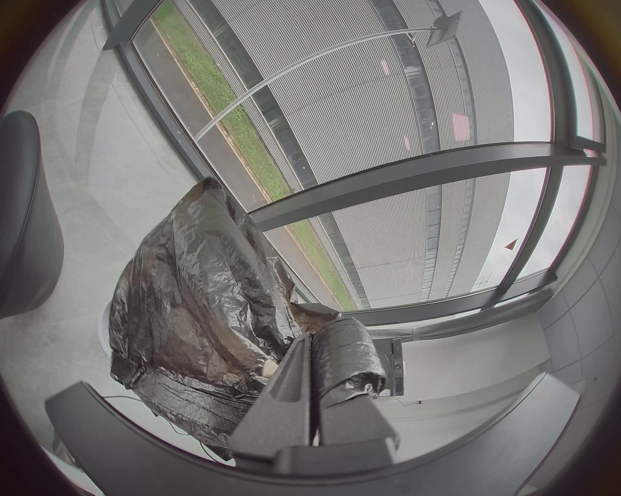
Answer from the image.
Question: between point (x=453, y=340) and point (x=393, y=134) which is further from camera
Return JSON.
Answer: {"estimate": "point (x=453, y=340)"}

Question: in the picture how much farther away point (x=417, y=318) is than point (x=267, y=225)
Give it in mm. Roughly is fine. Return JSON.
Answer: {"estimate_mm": 607}

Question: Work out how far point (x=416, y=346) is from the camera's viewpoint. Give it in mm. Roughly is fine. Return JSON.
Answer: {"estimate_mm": 1482}

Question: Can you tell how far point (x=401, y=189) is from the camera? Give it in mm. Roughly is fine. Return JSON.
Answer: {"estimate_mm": 597}

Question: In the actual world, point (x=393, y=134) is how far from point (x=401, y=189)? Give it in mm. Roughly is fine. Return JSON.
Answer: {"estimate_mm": 233}

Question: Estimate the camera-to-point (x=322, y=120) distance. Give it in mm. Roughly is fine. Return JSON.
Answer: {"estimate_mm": 567}

